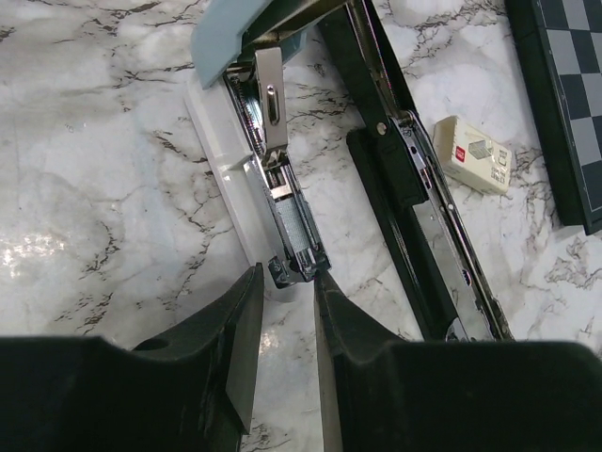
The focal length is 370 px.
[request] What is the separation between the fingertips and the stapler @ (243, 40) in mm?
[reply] 87
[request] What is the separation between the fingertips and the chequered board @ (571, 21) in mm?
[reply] 326
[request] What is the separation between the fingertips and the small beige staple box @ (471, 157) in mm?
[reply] 144
